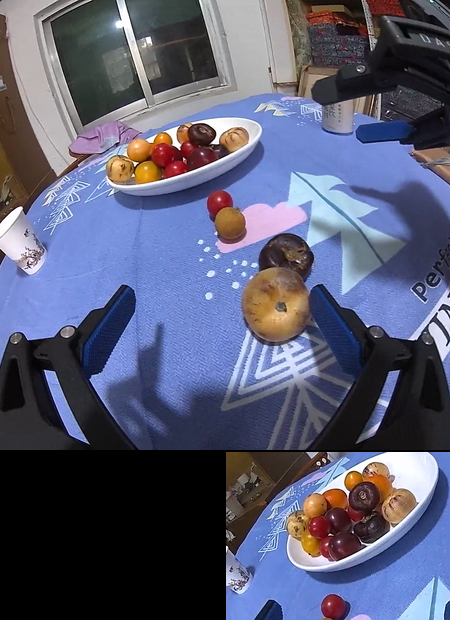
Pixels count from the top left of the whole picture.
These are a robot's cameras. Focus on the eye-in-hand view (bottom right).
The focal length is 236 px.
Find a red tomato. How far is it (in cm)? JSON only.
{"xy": [333, 607], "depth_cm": 23.8}
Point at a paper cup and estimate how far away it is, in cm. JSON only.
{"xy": [228, 570], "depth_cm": 39.6}
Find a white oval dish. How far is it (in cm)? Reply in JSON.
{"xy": [417, 515], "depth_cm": 25.2}
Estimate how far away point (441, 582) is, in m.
0.212
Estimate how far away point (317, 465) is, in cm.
122.5
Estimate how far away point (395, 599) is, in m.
0.226
